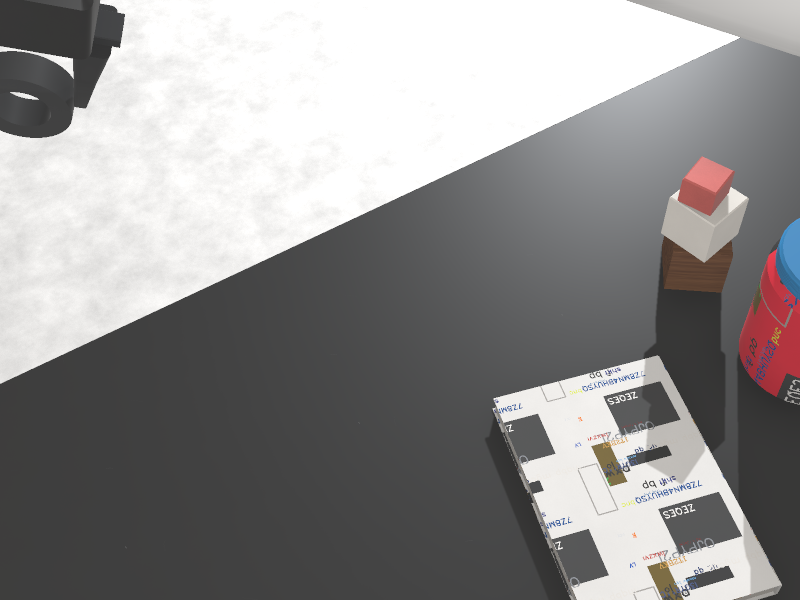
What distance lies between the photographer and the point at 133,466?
79.6 cm

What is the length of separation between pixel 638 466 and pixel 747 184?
0.301 meters

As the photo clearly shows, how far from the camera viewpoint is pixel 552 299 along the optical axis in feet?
2.889

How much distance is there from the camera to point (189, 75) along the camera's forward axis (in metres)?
2.186

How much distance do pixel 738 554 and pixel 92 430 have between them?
446 mm

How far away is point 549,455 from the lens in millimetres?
780

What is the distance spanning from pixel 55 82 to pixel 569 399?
0.401m

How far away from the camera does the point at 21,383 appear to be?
84.1 cm

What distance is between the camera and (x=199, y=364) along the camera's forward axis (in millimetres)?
849

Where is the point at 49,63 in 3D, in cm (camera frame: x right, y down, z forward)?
(-19.3, -13.1, 63.7)

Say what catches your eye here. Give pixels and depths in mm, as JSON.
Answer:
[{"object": "book", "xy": [631, 490], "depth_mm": 762}]

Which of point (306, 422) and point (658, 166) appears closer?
point (306, 422)

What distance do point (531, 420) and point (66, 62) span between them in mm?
1685

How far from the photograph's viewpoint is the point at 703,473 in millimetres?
769

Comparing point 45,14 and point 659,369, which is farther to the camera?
point 659,369

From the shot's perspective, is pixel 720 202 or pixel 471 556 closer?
pixel 471 556

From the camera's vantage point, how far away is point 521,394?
31.92 inches

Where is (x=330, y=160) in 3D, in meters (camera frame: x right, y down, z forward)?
(-0.123, -0.247, 2.039)
